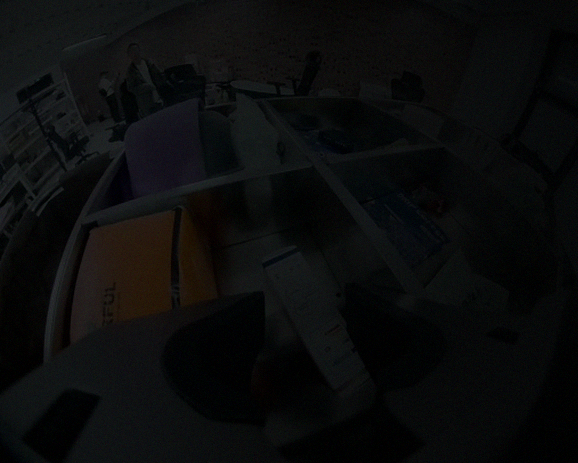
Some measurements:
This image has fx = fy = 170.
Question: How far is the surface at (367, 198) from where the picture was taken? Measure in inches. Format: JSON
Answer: {"value_in": 8.0}

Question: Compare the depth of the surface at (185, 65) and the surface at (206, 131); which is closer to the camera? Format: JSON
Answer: {"value": "surface at (206, 131)"}

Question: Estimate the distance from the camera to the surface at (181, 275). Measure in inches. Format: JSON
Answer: {"value_in": 3.6}

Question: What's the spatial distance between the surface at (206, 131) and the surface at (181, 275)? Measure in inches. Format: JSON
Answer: {"value_in": 6.6}

